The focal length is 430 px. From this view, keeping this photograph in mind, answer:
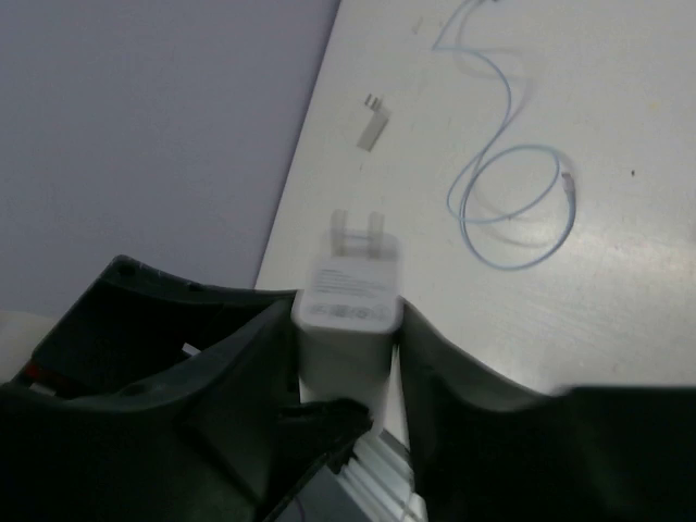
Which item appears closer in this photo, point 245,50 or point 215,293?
point 215,293

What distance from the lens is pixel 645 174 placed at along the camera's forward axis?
0.355 meters

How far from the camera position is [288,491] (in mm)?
153

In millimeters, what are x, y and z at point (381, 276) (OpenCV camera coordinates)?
(8, 6, 140)

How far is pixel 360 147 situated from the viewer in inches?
25.28

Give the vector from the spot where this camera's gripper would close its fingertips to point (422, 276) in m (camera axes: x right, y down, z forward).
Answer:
(0.086, 0.003, 0.374)

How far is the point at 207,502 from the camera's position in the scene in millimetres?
77

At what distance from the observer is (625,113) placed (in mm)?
375

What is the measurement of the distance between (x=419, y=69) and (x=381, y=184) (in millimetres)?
168

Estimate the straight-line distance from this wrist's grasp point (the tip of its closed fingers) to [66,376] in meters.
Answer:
0.114

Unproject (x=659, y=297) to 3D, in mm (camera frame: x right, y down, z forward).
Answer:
(237, 30, 331)

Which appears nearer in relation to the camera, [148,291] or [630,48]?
[148,291]

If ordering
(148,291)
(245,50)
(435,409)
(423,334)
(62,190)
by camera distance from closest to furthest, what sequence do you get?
(435,409), (423,334), (148,291), (62,190), (245,50)

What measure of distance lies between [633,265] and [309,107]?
0.635 metres

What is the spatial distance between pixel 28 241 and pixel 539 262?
686mm

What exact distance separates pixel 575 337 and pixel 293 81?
65.9 cm

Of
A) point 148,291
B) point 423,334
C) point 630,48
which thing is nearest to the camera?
point 423,334

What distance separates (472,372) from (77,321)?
0.172m

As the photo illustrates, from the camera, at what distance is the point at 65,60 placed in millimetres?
591

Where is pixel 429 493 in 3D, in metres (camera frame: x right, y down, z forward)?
(0.015, 0.047, 0.086)

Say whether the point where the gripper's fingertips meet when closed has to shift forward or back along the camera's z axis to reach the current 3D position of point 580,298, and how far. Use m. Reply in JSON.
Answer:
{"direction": "forward", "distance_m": 0.228}

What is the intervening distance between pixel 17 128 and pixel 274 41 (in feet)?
1.374

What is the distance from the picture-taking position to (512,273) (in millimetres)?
431

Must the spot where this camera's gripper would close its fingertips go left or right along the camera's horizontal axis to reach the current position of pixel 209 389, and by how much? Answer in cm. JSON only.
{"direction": "left", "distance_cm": 2.1}

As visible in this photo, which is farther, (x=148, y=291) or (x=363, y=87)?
(x=363, y=87)

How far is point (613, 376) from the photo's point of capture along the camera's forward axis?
0.345 metres

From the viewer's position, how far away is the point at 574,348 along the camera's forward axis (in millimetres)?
372
